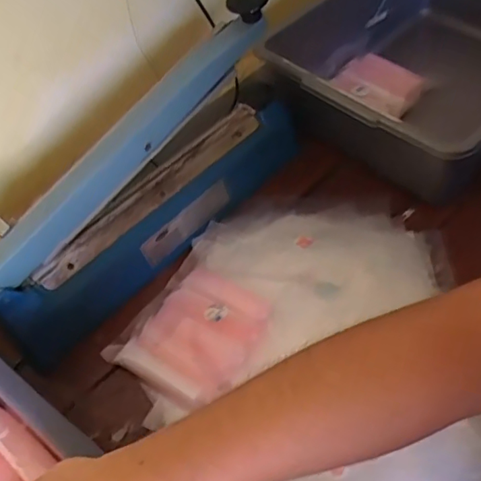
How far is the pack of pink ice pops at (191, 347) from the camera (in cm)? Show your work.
Endpoints: (233, 282), (160, 392)
Actual span ≈ 13.3 cm
Span in the image = √((233 - 160)² + (392 - 282)²) = 132 px
Focal length ≈ 540 px
Depth = focal length × actual span / span in the image = 540 × 13.3 / 132 = 54.4 cm
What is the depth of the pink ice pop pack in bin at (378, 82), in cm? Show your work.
Endpoints: (345, 66), (416, 101)
Actual span ≈ 11.2 cm
Span in the image = √((416 - 345)² + (101 - 66)²) = 79 px
Depth = focal length × actual span / span in the image = 540 × 11.2 / 79 = 76.6 cm
